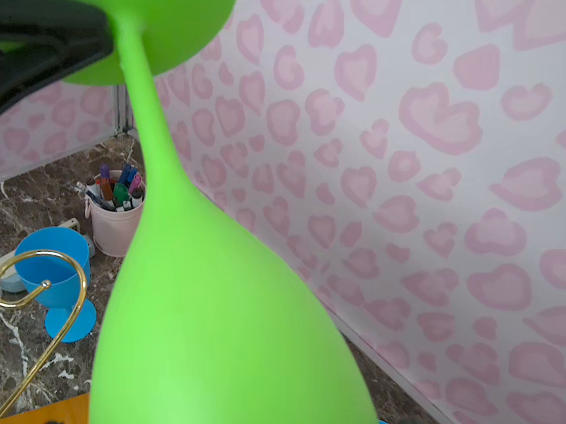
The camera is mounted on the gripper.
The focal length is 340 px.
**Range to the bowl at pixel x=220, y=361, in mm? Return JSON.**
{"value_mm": 64}

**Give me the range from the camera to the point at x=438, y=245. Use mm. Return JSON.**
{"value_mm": 535}

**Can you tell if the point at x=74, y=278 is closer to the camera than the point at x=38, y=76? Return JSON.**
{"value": false}

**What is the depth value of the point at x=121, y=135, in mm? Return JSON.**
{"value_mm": 790}

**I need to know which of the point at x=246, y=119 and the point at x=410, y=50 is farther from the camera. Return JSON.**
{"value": "point at x=246, y=119"}

